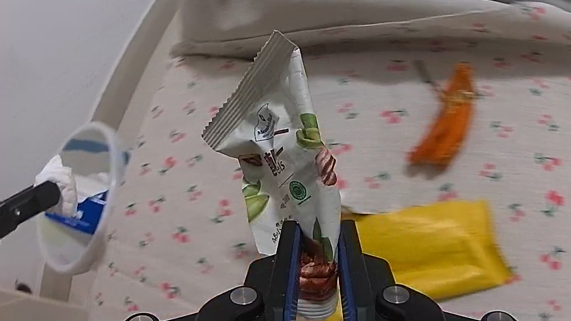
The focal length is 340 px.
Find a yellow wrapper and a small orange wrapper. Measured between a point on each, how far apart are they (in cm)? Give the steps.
Yellow wrapper: at (443, 247), depth ~ 17.5 cm
Small orange wrapper: at (448, 116), depth ~ 20.7 cm
Offset in the image plane ~ 7.7 cm
Depth offset = 20.7 - 17.5 = 3.2 cm
Distance = sqrt(offset in the image plane**2 + depth offset**2) = sqrt(7.7**2 + 3.2**2) = 8.3 cm
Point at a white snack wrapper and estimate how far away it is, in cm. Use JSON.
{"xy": [287, 155], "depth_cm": 12.1}
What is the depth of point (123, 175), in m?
0.299
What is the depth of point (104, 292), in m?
0.234
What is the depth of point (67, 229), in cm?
35.6
